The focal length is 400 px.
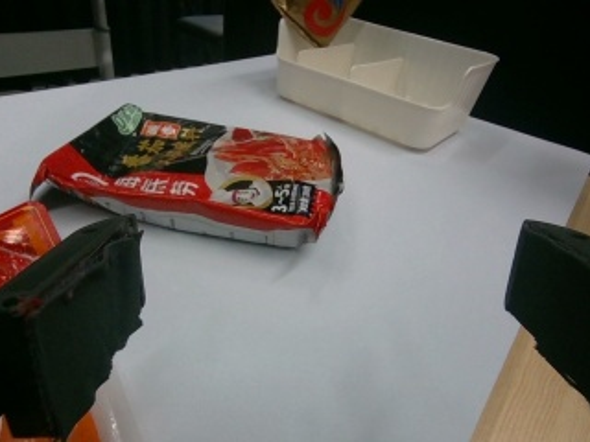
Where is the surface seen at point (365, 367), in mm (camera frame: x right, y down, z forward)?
(35, 73, 200)

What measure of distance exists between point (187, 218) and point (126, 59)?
2411mm

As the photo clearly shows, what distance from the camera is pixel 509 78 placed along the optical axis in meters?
0.664

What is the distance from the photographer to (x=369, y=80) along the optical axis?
47.7 cm

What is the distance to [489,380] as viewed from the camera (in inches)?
8.06

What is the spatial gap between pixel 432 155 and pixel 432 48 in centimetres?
15.7

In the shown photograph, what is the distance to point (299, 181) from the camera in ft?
0.862

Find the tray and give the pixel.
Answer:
[395, 91]

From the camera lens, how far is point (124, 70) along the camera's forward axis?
2.309 meters

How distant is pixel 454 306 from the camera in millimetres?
246

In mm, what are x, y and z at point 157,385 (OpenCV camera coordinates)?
(-61, 73, 176)

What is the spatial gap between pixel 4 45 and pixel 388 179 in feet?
5.546

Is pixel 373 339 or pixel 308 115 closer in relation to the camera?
pixel 373 339

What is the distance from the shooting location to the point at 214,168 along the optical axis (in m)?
0.279

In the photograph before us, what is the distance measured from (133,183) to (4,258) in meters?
0.088

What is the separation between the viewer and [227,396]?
0.176 m

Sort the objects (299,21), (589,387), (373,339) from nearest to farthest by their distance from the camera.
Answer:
(589,387), (373,339), (299,21)

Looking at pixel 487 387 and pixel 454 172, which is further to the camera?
pixel 454 172
